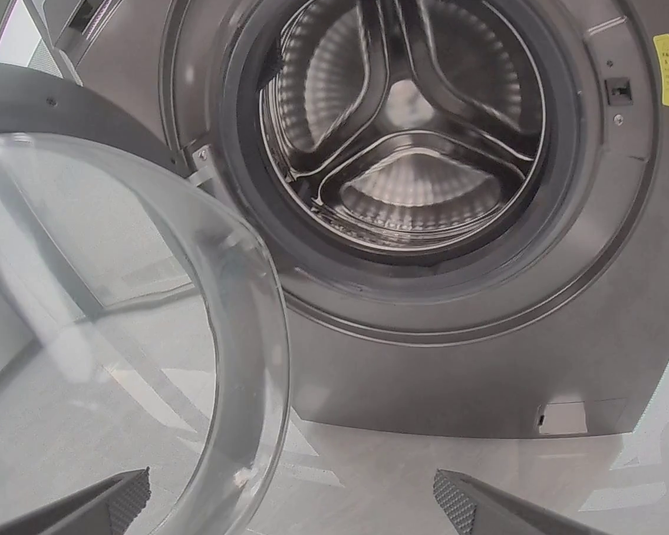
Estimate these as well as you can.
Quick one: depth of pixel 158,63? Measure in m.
~0.255 m
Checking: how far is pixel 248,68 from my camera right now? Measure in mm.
~254 mm
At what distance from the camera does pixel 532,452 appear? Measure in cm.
~38.6 cm
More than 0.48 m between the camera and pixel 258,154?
no
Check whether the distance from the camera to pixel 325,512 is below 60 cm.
yes
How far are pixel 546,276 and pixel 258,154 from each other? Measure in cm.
~31.8 cm
